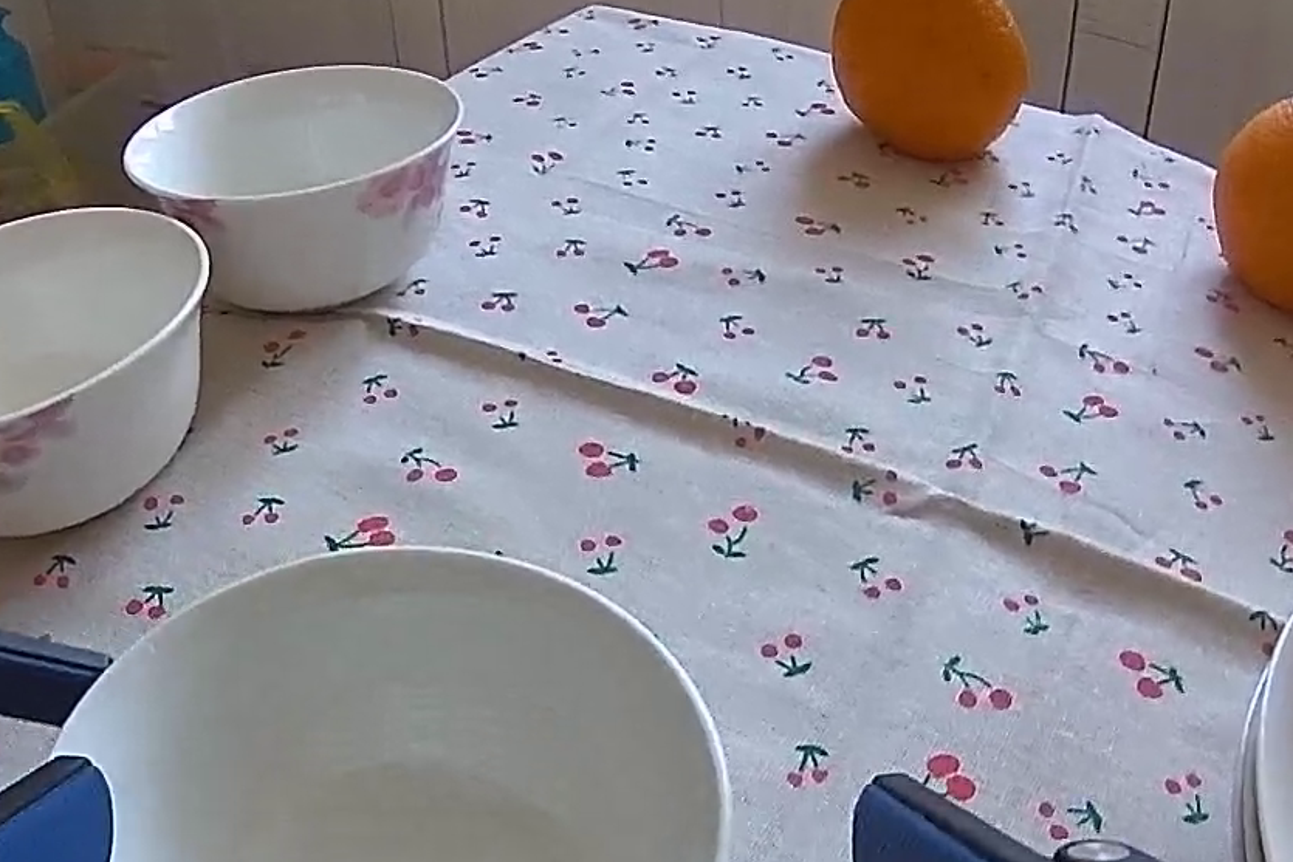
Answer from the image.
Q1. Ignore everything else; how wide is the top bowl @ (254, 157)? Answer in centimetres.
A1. 8.4 centimetres

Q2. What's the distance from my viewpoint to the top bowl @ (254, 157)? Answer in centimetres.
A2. 39.4 centimetres

